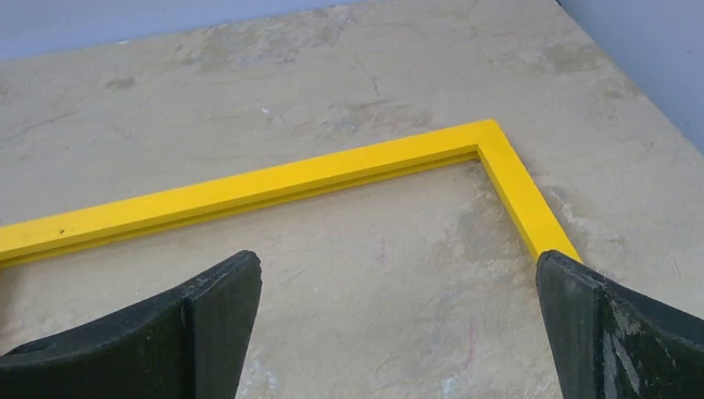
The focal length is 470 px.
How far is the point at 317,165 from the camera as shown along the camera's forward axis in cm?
31.0

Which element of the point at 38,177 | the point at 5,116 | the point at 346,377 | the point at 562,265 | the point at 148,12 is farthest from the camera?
the point at 148,12

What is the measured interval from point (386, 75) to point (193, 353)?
0.318 metres

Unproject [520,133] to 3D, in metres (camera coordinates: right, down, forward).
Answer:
(0.121, -0.047, 0.327)

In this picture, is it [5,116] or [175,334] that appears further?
[5,116]

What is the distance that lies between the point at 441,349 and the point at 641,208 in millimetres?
157

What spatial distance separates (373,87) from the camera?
37.9 centimetres

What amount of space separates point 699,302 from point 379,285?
0.173 metres

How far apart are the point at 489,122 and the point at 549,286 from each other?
8.08 inches

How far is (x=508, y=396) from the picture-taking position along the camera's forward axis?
0.214 metres

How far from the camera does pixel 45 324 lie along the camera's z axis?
271 millimetres

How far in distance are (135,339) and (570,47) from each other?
408 millimetres

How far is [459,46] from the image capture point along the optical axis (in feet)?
1.329

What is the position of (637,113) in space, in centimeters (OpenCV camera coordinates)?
(21.1, -6.4, 32.8)

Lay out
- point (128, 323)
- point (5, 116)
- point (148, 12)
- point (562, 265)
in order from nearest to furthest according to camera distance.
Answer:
point (128, 323), point (562, 265), point (5, 116), point (148, 12)

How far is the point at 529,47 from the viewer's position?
0.394 m

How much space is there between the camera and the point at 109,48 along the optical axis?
455 mm

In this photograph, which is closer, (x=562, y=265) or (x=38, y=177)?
(x=562, y=265)

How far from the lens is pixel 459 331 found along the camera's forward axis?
239mm

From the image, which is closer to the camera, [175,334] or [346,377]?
[175,334]

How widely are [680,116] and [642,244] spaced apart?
0.474 feet

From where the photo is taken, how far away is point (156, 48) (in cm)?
44.7

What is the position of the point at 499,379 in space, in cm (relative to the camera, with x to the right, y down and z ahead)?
(7.1, 8.7, 21.9)
